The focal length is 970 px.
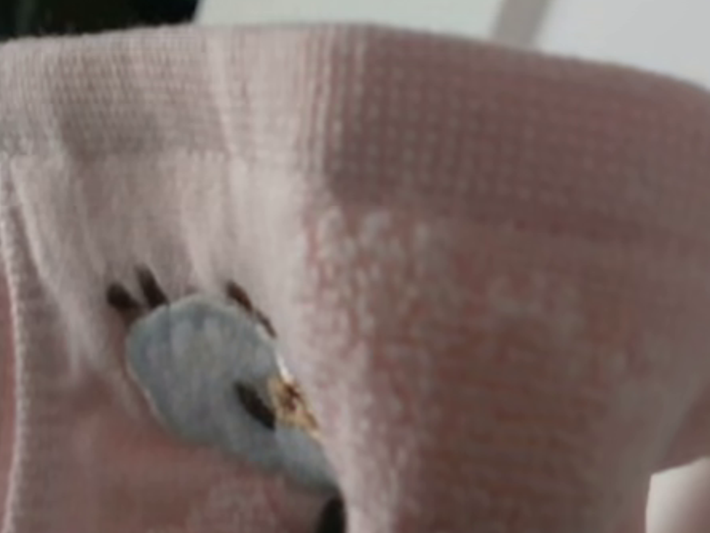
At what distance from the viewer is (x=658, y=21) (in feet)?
0.871

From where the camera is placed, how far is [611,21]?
28.1 cm

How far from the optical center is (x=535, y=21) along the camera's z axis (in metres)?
0.312

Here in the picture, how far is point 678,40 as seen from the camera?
25.7cm

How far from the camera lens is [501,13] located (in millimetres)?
329

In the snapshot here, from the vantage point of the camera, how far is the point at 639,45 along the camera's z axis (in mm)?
269

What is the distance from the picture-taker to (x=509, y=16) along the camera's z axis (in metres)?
0.325
